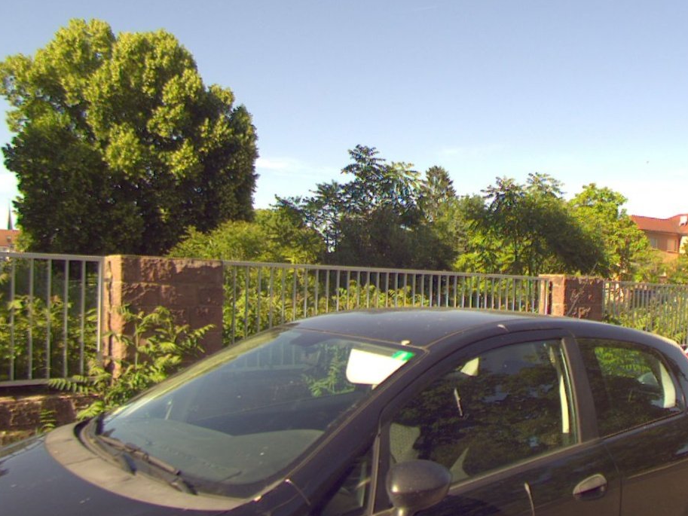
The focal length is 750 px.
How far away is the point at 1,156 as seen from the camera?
50054 mm

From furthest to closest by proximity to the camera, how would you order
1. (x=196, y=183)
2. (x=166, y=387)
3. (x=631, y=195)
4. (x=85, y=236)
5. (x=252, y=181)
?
(x=631, y=195)
(x=252, y=181)
(x=196, y=183)
(x=85, y=236)
(x=166, y=387)

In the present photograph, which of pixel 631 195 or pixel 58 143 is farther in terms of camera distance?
pixel 631 195

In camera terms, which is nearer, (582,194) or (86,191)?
(86,191)

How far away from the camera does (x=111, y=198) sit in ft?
166

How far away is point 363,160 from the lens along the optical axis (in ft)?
83.9

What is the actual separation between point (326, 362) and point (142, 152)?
4874cm

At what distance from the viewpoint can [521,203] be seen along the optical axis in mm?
25240

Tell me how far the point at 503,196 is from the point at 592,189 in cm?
5393

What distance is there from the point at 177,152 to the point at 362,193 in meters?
26.6

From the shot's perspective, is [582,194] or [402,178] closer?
[402,178]

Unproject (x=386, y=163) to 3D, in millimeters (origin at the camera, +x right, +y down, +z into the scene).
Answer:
(1457, -3044, 25498)

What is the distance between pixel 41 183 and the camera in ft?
164

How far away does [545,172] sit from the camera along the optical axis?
24981mm

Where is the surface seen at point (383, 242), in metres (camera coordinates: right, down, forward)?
(0.84, -0.30, 15.90)

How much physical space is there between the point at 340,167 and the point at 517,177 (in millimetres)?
5994

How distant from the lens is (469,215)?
2619 cm

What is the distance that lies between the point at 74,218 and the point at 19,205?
441cm

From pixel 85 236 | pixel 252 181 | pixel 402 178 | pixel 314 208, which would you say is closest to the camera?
pixel 314 208

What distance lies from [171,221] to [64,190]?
6740 mm

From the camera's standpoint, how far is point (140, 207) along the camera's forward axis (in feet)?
174

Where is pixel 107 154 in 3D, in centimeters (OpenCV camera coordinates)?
(-1470, -612, 4789)

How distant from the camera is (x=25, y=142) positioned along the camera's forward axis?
4945cm
